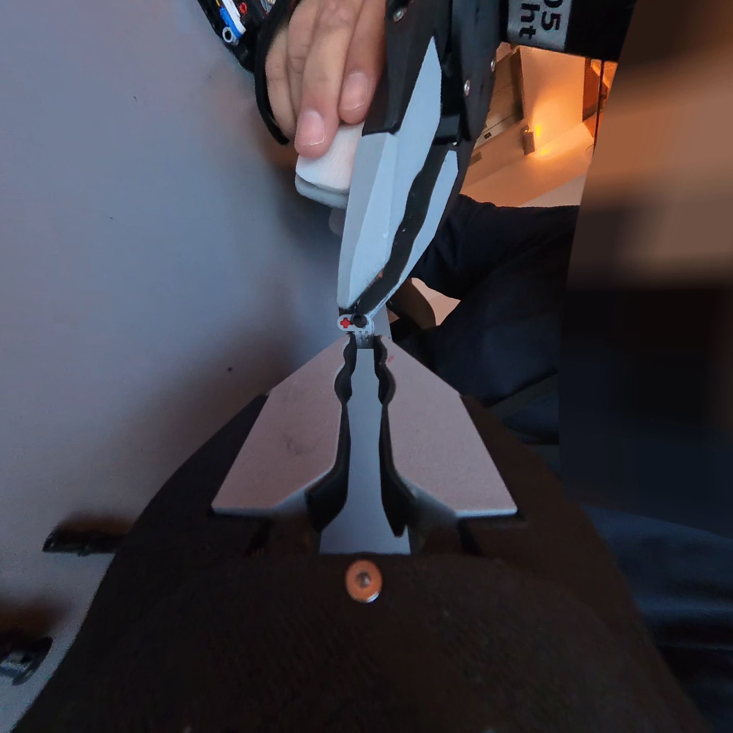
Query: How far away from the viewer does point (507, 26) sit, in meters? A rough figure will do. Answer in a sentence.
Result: Relative to the camera, point (507, 26) sits at a depth of 0.15 m.
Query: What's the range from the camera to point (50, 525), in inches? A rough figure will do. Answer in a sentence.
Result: Point (50, 525) lies at roughly 3 in from the camera.
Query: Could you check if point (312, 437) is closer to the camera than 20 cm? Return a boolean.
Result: true
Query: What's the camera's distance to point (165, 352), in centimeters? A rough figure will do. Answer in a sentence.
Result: The camera is separated from point (165, 352) by 11 cm.
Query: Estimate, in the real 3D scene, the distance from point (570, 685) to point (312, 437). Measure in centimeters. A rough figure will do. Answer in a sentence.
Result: The 3D distance between point (570, 685) and point (312, 437) comes to 6 cm.
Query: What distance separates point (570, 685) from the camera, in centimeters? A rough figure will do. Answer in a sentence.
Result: The distance between the lens and point (570, 685) is 4 cm.
